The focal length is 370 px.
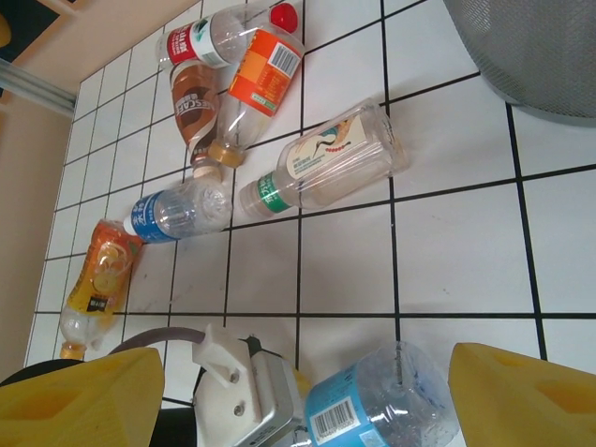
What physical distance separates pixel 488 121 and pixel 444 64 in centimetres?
7.3

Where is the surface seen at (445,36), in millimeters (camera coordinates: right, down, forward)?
(136, -172, 340)

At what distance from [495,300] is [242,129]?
301 millimetres

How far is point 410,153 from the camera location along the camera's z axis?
333 mm

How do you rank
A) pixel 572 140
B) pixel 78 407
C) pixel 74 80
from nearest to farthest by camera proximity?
pixel 78 407, pixel 572 140, pixel 74 80

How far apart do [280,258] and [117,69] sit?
0.59m

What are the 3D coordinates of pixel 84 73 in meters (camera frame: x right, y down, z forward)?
(-0.457, -0.321, 0.788)

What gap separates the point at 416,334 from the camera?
29.3cm

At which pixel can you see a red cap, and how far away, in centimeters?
(284, 17), 41.3 centimeters

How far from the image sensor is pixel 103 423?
6.7cm

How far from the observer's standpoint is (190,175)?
20.14 inches

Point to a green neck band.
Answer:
(271, 193)

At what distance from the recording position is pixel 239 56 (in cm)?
47.3

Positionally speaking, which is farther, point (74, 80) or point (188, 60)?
point (74, 80)

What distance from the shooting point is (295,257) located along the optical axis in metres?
0.38

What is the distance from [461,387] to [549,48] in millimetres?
198

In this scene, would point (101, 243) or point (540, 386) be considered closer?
point (540, 386)

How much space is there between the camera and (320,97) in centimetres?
40.8

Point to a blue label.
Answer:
[148,219]

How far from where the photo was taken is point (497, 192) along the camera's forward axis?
0.932 feet
